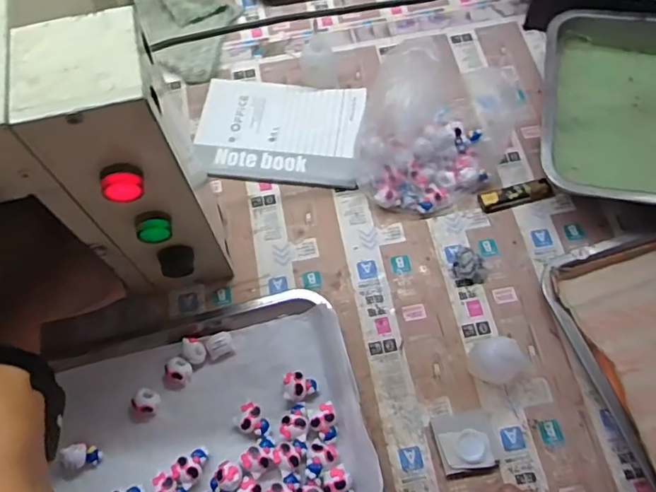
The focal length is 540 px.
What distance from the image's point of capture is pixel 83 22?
34.8 cm

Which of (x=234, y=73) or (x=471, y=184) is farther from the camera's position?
(x=234, y=73)

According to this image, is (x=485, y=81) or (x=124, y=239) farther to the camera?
(x=485, y=81)

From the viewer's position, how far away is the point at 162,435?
1.638 feet

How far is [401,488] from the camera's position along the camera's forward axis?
47.4cm

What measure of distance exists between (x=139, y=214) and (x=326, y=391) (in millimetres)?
235

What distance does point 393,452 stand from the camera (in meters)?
0.488

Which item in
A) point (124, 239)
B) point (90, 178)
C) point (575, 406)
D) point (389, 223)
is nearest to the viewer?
point (90, 178)

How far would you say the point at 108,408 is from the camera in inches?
20.15

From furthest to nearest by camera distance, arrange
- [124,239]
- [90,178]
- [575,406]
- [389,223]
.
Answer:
[389,223] → [575,406] → [124,239] → [90,178]

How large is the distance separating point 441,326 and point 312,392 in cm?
14.5

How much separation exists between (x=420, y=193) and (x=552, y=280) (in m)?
0.162

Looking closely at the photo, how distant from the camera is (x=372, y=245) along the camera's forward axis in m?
0.580

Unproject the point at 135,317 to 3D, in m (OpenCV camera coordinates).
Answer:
(-0.198, 0.074, 0.555)

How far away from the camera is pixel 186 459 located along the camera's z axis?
18.72 inches

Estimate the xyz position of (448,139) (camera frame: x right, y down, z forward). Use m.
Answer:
(0.133, -0.117, 0.596)

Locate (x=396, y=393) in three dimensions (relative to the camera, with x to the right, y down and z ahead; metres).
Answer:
(0.065, 0.140, 0.512)

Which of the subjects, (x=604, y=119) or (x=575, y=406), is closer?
(x=575, y=406)

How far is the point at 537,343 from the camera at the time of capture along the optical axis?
528mm

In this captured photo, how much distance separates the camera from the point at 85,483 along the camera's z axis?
479 millimetres

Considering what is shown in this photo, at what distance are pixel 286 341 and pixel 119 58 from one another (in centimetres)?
30.2

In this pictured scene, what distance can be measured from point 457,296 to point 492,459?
157 mm

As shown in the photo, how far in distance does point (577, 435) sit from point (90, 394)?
455 millimetres
